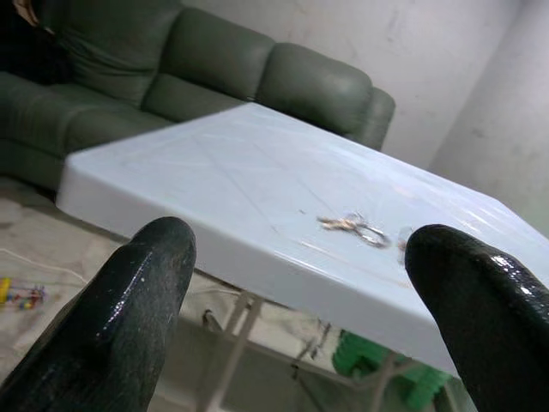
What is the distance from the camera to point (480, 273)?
0.07 m

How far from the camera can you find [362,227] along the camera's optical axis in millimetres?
406

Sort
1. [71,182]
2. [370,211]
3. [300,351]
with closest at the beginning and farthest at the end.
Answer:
[71,182] < [370,211] < [300,351]

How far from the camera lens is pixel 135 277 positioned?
6.7 centimetres

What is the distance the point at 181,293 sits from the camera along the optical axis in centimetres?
9.1

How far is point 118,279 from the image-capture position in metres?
0.07

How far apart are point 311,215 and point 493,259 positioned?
0.31 metres

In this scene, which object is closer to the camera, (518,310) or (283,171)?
(518,310)

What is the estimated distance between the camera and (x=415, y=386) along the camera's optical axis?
1.15 metres

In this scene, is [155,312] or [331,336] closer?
[155,312]

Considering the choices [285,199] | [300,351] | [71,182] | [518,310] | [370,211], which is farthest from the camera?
[300,351]

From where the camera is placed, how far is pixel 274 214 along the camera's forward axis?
0.35 m

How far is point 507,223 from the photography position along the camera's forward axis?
0.74m

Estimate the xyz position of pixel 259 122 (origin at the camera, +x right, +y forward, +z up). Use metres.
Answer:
(-0.044, 0.774, 0.185)

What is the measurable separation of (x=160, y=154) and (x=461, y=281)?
0.36 meters

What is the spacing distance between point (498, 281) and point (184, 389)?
103.6 centimetres

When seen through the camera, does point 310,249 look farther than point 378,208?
No

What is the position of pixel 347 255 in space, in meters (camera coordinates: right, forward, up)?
(0.064, 0.329, -0.047)

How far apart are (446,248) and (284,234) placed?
0.24 meters

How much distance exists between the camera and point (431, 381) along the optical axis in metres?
1.13

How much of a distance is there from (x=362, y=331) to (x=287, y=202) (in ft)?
0.54

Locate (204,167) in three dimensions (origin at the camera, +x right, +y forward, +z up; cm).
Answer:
(-8.6, 39.8, 4.3)

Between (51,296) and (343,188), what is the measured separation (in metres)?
0.99
